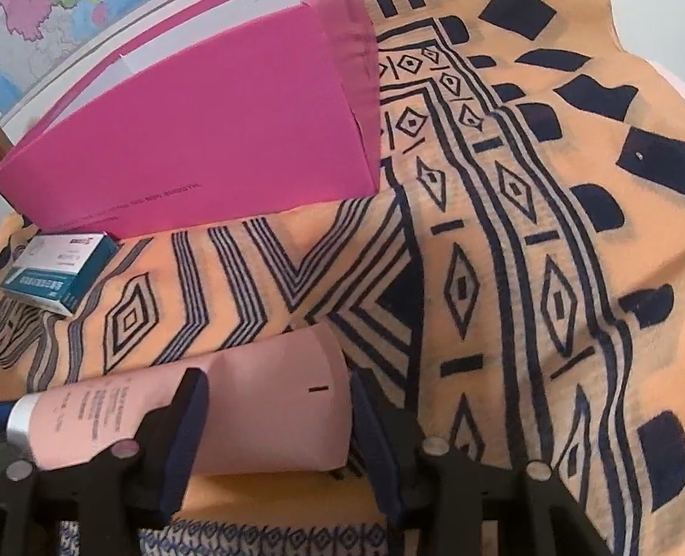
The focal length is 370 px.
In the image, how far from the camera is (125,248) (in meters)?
0.248

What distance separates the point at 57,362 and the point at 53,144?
5.84 inches

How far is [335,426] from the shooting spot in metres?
0.118

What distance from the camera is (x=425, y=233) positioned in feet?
0.568

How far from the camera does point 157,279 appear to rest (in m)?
0.211

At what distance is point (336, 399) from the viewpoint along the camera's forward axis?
0.399ft

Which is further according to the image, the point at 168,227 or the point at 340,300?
the point at 168,227

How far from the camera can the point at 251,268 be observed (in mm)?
193

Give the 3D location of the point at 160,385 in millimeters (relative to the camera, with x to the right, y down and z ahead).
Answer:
(-70, 43, 128)

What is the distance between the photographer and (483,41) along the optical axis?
0.978ft

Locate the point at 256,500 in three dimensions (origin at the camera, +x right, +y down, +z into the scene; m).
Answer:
(-0.028, 0.080, 0.113)

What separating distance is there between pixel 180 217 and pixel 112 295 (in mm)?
72

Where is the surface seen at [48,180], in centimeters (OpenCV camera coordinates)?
(-21.1, -7.6, 20.0)

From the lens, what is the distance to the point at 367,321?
0.154m

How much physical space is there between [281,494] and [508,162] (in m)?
0.195

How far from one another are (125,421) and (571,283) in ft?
0.611

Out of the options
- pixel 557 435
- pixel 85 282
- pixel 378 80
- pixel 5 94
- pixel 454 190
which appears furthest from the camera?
pixel 5 94

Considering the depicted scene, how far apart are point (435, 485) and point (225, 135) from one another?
0.176m

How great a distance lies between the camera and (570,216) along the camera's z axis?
0.154 m

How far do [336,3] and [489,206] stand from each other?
0.433 feet

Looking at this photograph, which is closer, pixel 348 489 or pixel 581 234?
pixel 348 489

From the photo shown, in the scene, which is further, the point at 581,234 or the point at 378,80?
the point at 378,80

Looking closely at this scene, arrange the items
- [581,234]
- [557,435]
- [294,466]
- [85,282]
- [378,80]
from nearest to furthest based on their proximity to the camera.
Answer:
[557,435], [294,466], [581,234], [85,282], [378,80]
